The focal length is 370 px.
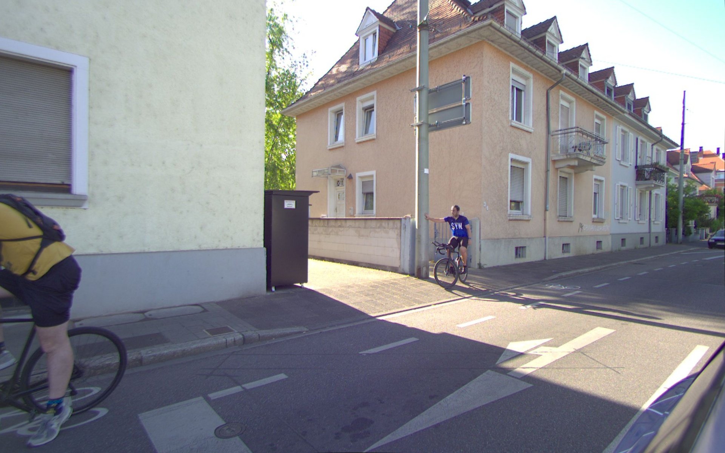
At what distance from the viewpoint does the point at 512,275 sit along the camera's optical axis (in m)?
10.8

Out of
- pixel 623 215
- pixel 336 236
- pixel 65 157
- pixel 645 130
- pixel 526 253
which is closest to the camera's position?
pixel 65 157

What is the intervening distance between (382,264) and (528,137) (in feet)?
25.6

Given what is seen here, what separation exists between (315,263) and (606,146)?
17.2m

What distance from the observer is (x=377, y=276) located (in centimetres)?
924

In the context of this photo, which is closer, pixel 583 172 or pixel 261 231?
pixel 261 231

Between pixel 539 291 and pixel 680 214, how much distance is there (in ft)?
104

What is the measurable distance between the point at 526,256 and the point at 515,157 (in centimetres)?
357

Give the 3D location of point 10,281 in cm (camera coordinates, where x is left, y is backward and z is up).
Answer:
(252, -272, -41)

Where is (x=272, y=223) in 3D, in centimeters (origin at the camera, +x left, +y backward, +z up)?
(169, -743, -2)

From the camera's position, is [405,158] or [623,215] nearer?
[405,158]

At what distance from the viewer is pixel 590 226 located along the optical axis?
18229mm

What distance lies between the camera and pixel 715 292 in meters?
8.44

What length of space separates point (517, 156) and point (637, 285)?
5.73 metres

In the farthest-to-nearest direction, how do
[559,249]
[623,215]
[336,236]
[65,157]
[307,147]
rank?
[623,215]
[307,147]
[559,249]
[336,236]
[65,157]

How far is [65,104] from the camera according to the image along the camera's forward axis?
539cm

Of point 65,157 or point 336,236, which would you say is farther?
point 336,236

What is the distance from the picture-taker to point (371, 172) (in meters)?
16.2

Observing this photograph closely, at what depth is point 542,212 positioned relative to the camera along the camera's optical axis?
14.8 metres

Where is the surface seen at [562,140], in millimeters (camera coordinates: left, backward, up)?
(-8608, -15747, 3280)

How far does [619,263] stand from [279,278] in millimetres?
13740

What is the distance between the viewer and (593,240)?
18.4 metres

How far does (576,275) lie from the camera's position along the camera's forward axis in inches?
445
